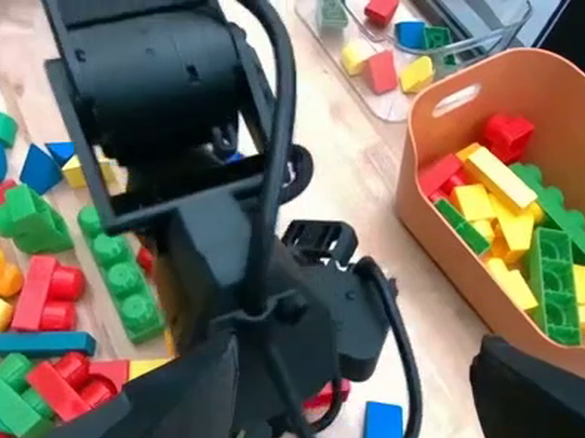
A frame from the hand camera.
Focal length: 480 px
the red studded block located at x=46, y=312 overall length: 57 mm
